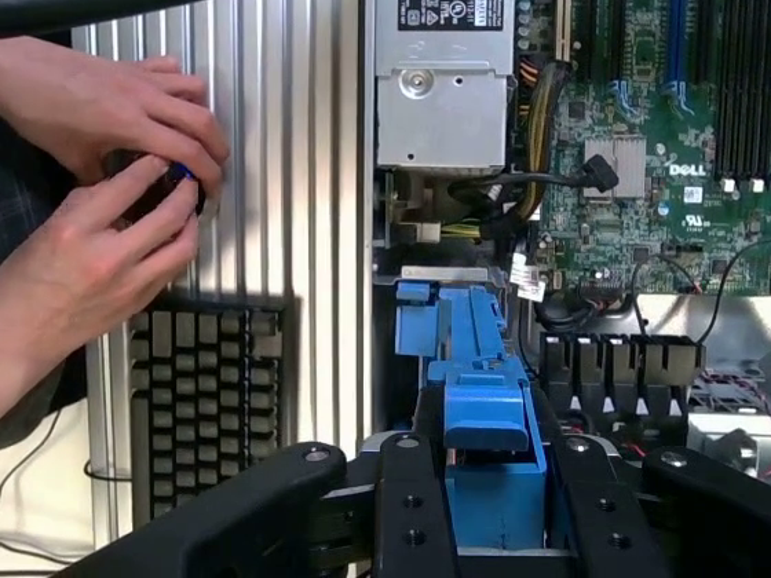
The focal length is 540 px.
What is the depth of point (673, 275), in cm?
40.9
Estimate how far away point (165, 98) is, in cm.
39.2
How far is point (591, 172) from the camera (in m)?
0.345
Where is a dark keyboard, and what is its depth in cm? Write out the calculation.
Position in the image: (207, 365)
Endpoints: (131, 416), (278, 416)
Size in the image = 278 - 131 = 147 px
Physical size ≈ 12.1 cm
Distance = focal length × physical size / size in the image = 540 × 12.1 / 147 = 44.4 cm
